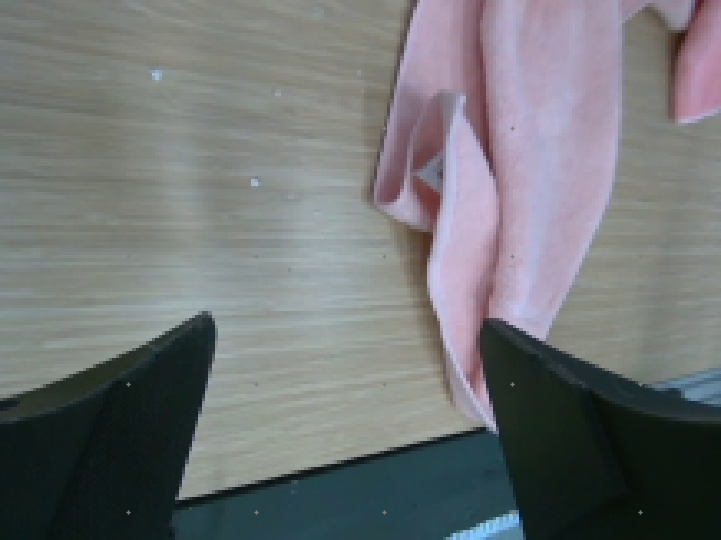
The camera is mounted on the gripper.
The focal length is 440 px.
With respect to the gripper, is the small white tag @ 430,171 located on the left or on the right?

Right, judging by the image.

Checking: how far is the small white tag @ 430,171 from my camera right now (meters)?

The camera is 0.292 m from the small white tag @ 430,171.

